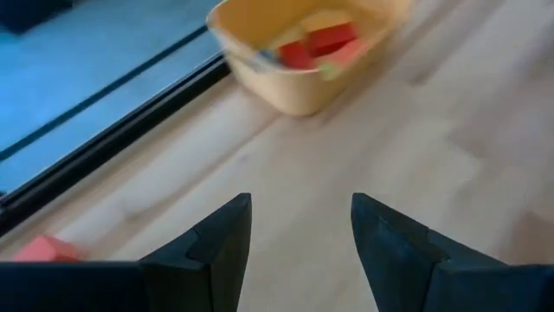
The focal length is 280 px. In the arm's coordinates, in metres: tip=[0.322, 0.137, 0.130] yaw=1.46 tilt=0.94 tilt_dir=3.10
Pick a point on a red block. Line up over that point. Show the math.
Red block: pixel (47, 250)
Going straight down, the gripper lands at: (309, 277)
Gap right in the picture ≈ -0.211 m
Gap up in the picture ≈ 0.020 m
Picture right, in the arm's axes = (cos(yaw), sin(yaw)) = (cos(1.46), sin(1.46)) = (0.111, 0.994)
Picture up, in the arm's axes = (-sin(yaw), cos(yaw)) = (-0.994, 0.111)
Move = gap right * picture right + gap up * picture up = -0.211 * (0.111, 0.994) + 0.020 * (-0.994, 0.111) = (-0.043, -0.208) m
New position = tip + move = (0.322, 0.137) + (-0.043, -0.208) = (0.279, -0.071) m
Length of the move = sqrt((-0.043)^2 + (-0.208)^2) = 0.212 m
Lined up to begin with (within 0.02 m)? 0.212 >= 0.02, so no
